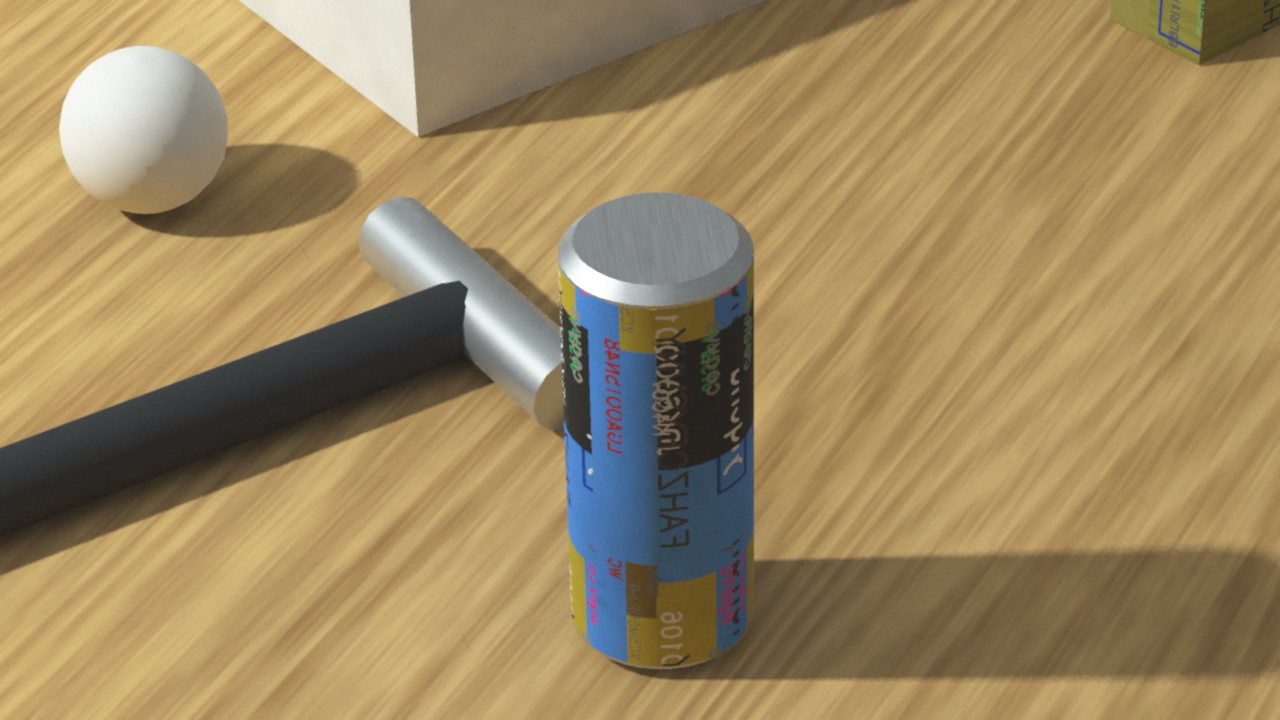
[request] Estimate depth: the spot at pixel (99, 289). Answer in centimetres.
[reply] 118.1 centimeters
[request] How far is the ball at pixel (143, 129) away from the spot at pixel (679, 109) in centimetres?
[reply] 19.9 centimeters
[request] Guess how far the spot at pixel (764, 325) is from the lens. Answer in centimetres.
[reply] 115.8 centimeters
[request] So how far is the can at pixel (659, 428) from the hammer at pixel (306, 373) in centimetres?
[reply] 17.8 centimeters
